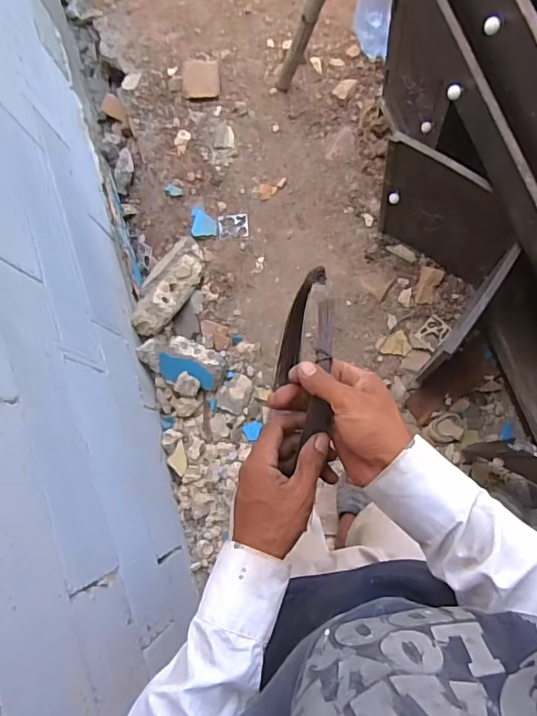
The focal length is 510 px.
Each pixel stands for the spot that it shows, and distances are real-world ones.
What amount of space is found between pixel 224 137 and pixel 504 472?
144.7 centimetres

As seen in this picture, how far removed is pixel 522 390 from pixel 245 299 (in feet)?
2.927

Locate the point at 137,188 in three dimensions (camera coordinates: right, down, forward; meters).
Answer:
(-0.480, -0.622, 1.975)

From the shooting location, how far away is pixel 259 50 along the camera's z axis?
6.251 ft

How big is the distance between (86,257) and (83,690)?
108.0 centimetres

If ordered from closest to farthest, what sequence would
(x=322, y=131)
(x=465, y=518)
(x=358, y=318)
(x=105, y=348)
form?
(x=465, y=518) → (x=105, y=348) → (x=358, y=318) → (x=322, y=131)

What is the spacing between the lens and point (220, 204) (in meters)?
1.771

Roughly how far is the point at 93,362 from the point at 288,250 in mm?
759

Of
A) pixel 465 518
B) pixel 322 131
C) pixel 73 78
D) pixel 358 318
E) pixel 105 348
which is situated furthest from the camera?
pixel 73 78

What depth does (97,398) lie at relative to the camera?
1.168 metres

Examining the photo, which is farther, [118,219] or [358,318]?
[118,219]

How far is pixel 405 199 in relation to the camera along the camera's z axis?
1.362 metres

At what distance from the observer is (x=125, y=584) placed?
1012 millimetres

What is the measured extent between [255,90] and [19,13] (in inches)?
28.88

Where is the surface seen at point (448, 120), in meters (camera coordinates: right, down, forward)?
(0.445, -0.580, 1.266)

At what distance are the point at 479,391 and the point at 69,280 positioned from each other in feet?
3.898

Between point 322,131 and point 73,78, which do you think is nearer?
point 322,131

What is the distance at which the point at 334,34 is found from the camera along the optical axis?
6.244ft

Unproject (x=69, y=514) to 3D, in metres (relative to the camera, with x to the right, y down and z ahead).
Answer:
(-0.346, 0.276, 0.901)

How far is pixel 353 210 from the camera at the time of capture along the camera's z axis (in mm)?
1641

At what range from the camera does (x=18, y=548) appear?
0.733 metres

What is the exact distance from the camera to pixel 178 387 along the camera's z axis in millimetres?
1580
